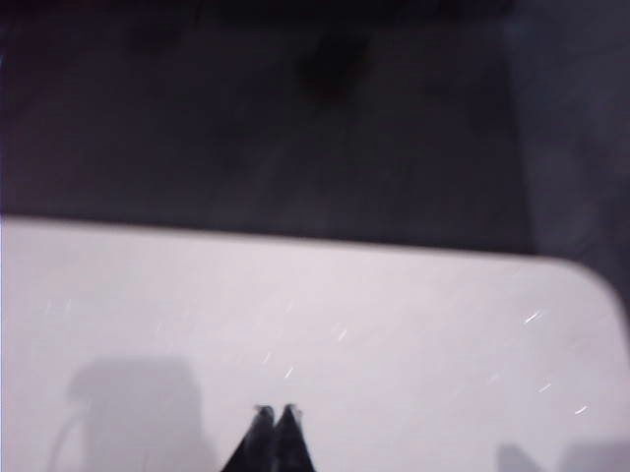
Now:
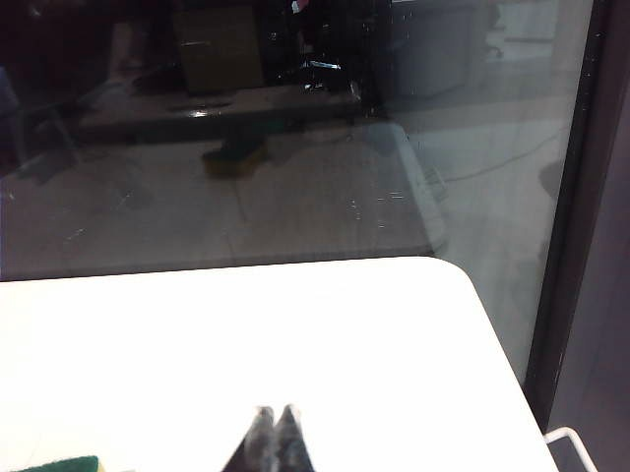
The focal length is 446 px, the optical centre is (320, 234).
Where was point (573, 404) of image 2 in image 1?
out of view
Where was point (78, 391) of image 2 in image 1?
[188, 392]
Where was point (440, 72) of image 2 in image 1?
out of view
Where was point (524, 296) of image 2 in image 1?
out of view
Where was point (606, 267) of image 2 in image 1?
out of view
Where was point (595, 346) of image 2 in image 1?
out of view
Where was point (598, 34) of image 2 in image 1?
out of view
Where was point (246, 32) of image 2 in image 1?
out of view
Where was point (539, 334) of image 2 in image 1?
out of view
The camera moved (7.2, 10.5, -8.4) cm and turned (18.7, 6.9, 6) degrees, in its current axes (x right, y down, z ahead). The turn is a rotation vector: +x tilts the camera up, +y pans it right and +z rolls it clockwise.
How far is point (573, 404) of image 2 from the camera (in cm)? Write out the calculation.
In image 1: out of view, so can't triangulate
Depth by eye ≈ 52.0 cm
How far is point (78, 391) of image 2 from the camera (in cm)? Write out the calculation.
In image 1: (188, 392)
Lens distortion: small
Without the rotation = (188, 392) rotated by (-18.7, -6.9, -6) degrees = (122, 620)
Shift in y = 620 - 391 = 229 px
Pixels from centre = 620 - 234 = 386 px
Depth = (focal length · move down - pixels from centre · move ahead) / shift = (446 · 10.5 - 386 · (-8.4)) / 229 = (4683 - (-3242.4)) / 229 = 7925.4 / 229 = 34.6 cm
